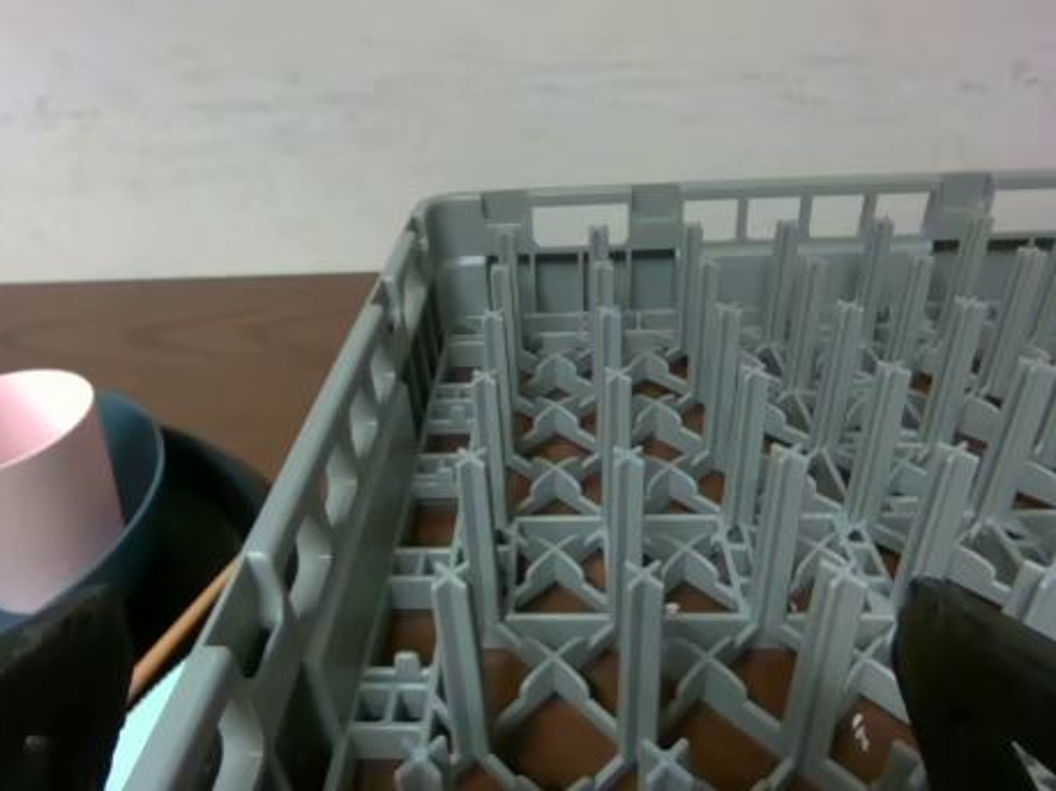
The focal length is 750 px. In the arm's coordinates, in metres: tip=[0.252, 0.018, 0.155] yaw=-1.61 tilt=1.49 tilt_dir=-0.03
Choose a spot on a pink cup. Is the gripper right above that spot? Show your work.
Pink cup: pixel (38, 501)
Going straight down, the gripper lands: below the image
Error right in the image: about -0.192 m
Error up in the image: about 0.157 m
Image right, in the arm's axes = (cos(yaw), sin(yaw)) = (cos(-1.61), sin(-1.61)) = (-0.039, -0.999)
Image up, in the arm's axes = (-sin(yaw), cos(yaw)) = (0.999, -0.039)
Move = error right * image right + error up * image up = -0.192 * (-0.039, -0.999) + 0.157 * (0.999, -0.039) = (0.164, 0.186) m
New position = tip + move = (0.252, 0.018) + (0.164, 0.186) = (0.416, 0.204) m
Distance to move = sqrt(0.164^2 + 0.186^2) = 0.248 m
Lined up (within 0.02 m)? 0.248 >= 0.02, so no
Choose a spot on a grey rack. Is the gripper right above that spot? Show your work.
Grey rack: pixel (676, 425)
Going straight down, the gripper lands: below the image
Error right in the image: about 0.069 m
Error up in the image: about 0.256 m
Image right, in the arm's axes = (cos(yaw), sin(yaw)) = (cos(-1.61), sin(-1.61)) = (-0.039, -0.999)
Image up, in the arm's axes = (-sin(yaw), cos(yaw)) = (0.999, -0.039)
Move = error right * image right + error up * image up = 0.069 * (-0.039, -0.999) + 0.256 * (0.999, -0.039) = (0.253, -0.079) m
New position = tip + move = (0.252, 0.018) + (0.253, -0.079) = (0.505, -0.061) m
Distance to move = sqrt(0.253^2 + (-0.079)^2) = 0.265 m
Lined up (within 0.02 m)? 0.265 >= 0.02, so no
